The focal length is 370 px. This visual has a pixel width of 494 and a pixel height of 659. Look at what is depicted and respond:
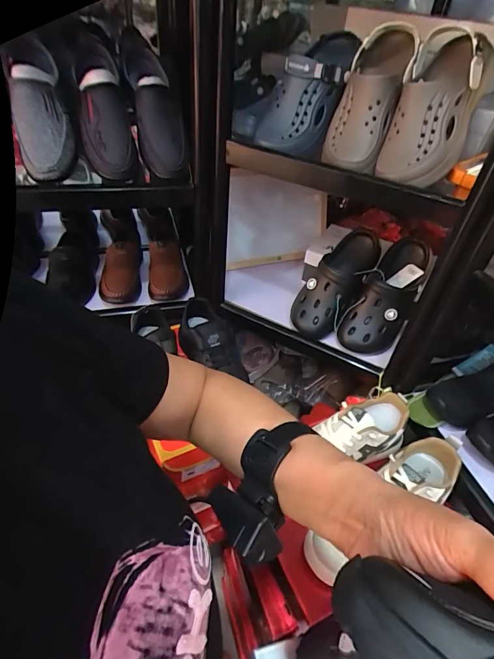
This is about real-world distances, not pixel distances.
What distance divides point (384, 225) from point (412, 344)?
0.490 m

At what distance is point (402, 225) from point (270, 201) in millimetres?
383

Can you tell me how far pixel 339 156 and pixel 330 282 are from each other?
0.261 meters

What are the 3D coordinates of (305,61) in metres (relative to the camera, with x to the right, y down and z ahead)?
(0.093, -0.425, 0.587)

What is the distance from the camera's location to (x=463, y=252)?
542mm

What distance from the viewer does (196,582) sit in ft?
0.755

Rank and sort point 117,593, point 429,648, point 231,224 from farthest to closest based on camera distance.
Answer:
point 231,224 > point 117,593 > point 429,648

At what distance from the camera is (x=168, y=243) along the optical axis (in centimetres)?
91.5

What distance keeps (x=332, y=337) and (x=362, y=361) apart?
0.090 m

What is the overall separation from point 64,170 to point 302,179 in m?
0.409

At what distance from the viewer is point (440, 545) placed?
0.584 ft

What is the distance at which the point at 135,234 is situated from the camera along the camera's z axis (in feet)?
3.316

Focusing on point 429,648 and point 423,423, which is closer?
point 429,648

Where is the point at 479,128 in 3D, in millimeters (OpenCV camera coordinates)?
(369, -318, 589)

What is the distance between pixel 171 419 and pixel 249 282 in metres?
0.671

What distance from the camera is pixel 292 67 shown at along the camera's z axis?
607 mm

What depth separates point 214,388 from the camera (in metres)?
0.346

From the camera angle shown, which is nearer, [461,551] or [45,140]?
[461,551]

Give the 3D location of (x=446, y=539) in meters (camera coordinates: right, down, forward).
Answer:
(0.095, 0.100, 0.177)

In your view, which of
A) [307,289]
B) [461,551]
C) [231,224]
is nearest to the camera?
[461,551]

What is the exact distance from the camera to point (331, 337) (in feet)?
2.755

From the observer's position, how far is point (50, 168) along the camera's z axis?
2.046ft

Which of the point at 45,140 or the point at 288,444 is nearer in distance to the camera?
the point at 288,444
